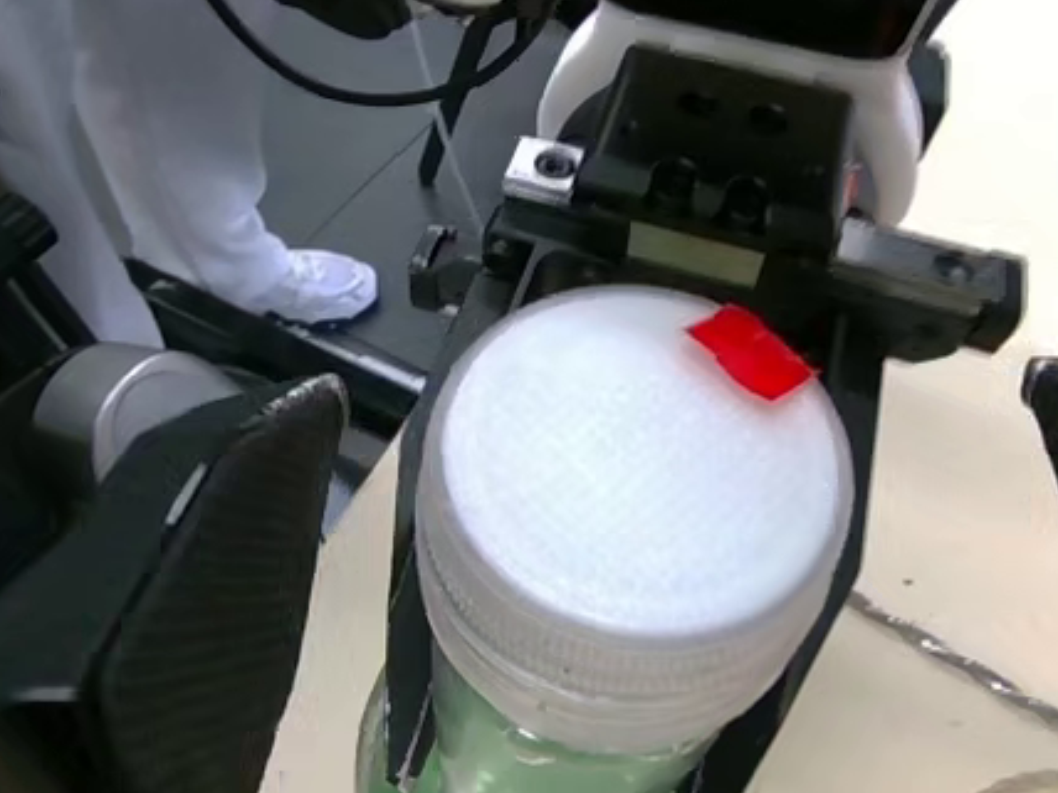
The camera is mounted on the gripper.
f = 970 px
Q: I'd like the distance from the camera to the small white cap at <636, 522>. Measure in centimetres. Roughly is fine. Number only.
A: 9
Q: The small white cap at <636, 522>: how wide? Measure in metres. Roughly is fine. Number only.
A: 0.04
